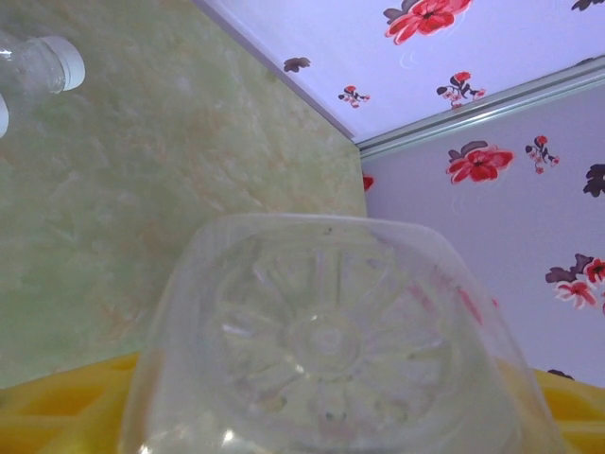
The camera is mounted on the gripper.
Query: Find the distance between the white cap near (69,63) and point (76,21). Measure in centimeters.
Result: 9.2 centimetres
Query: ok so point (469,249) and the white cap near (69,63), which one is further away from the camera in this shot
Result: point (469,249)
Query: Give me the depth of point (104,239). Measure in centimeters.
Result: 27.6 centimetres
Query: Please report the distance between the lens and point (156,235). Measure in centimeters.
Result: 31.6 centimetres
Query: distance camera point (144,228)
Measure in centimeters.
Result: 30.7 centimetres
